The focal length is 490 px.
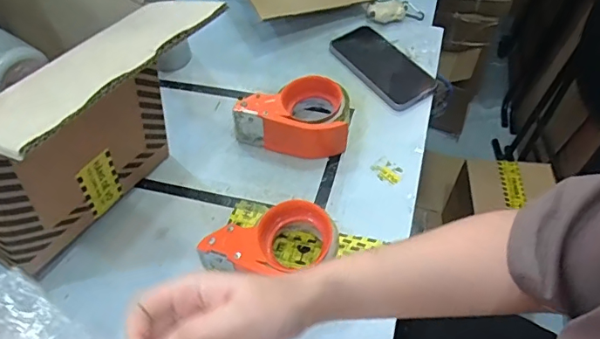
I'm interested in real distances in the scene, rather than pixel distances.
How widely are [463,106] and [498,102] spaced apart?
0.12 m

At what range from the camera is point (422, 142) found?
0.64 metres

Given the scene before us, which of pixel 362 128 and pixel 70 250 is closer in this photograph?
pixel 70 250

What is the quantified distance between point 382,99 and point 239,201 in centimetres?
25.0

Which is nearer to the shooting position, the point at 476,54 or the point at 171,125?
the point at 171,125

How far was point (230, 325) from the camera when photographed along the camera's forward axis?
0.29 meters

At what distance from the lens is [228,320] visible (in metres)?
0.29

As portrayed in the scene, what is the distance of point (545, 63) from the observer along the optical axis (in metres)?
1.54

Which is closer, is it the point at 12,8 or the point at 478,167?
the point at 12,8

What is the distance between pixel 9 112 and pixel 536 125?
4.342 feet

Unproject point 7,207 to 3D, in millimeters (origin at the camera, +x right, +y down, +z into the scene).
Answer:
(-269, 35, 448)

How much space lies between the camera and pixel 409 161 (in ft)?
2.05

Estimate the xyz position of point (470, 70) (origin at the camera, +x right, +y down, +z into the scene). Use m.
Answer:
(0.531, -0.308, 1.520)

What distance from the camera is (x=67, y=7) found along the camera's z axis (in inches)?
22.21

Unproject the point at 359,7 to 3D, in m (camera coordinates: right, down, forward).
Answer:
(0.096, -0.261, 0.786)

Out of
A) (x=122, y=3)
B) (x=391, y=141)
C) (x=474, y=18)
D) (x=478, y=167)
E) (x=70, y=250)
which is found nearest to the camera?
(x=122, y=3)

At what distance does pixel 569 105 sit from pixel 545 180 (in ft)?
0.69

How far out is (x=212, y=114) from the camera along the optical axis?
2.267 ft

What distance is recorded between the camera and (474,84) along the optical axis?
1571 millimetres

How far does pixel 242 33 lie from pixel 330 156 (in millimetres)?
285

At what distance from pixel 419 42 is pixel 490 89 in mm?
956

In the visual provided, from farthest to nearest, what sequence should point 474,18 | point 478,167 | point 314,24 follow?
1. point 474,18
2. point 478,167
3. point 314,24

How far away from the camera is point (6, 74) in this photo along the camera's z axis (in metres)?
0.61
